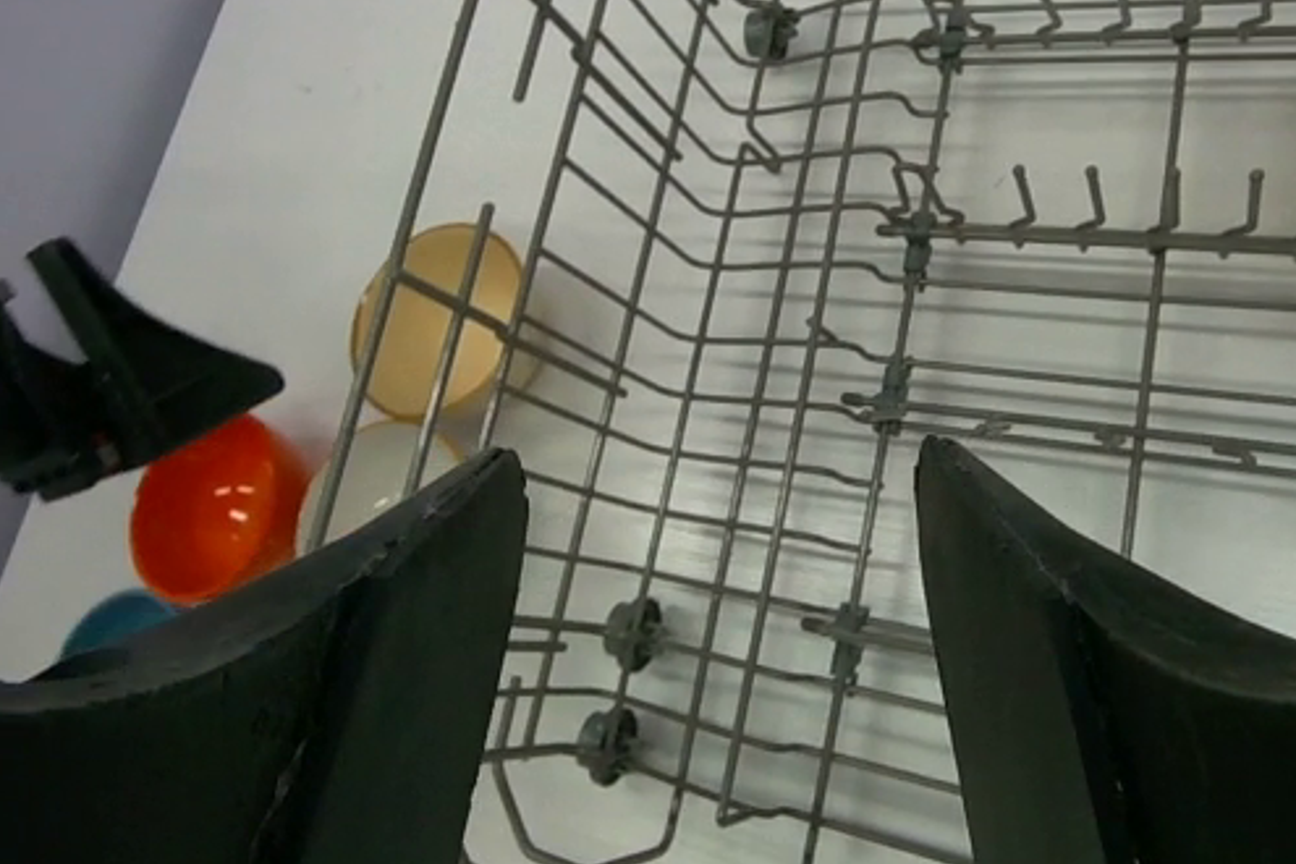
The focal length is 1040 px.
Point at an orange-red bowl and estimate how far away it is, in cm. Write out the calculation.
Pixel: (213, 522)
Edges: (135, 556), (306, 465)
Size in pixels = √((306 − 135)² + (556 − 465)²) = 194 px
Real size ≈ 11.3 cm
Depth = focal length × real size / size in pixels = 1040 × 11.3 / 194 = 60.6 cm
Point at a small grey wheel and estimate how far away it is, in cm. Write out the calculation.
Pixel: (608, 737)
Edges: (607, 710), (607, 784)
Size in pixels = 784 − 710 = 74 px
Real size ≈ 3.3 cm
Depth = focal length × real size / size in pixels = 1040 × 3.3 / 74 = 46.4 cm
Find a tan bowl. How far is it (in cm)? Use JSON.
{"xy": [417, 331], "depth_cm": 59.8}
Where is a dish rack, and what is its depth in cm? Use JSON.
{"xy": [951, 142], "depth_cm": 52.4}
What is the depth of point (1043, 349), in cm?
47.6
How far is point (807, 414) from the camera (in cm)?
50.9
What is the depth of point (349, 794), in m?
0.085
